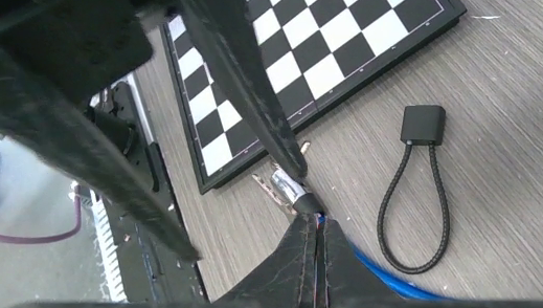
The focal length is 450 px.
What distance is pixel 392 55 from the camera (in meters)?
0.403

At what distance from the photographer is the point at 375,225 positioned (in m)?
0.384

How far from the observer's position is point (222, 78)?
0.169 m

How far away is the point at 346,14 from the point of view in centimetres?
45.0

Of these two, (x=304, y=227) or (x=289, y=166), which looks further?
(x=289, y=166)

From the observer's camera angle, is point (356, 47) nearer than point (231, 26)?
No

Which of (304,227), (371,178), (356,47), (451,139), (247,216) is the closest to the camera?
(304,227)

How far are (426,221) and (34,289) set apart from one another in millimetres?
552

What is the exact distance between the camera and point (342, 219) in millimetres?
404

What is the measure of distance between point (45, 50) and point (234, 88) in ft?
0.188

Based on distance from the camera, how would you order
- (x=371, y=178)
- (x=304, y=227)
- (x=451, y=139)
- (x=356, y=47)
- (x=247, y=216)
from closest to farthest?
(x=304, y=227)
(x=451, y=139)
(x=371, y=178)
(x=356, y=47)
(x=247, y=216)

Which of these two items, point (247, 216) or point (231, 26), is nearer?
point (231, 26)

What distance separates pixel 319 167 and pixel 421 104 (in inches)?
4.43

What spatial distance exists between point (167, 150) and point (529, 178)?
16.29 inches

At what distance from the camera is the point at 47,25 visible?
14.0cm

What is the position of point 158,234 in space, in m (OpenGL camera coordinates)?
(-0.036, -0.026, -0.151)

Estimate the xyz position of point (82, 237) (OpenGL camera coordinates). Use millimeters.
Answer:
(-246, -110, -624)

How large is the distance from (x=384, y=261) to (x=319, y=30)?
0.240 m

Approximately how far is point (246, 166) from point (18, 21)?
0.350 meters

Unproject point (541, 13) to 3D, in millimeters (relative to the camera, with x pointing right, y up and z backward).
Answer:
(223, 117, -353)

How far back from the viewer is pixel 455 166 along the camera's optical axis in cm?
35.7

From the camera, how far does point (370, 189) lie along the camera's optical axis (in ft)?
1.300

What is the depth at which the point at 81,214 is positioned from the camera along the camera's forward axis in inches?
25.25
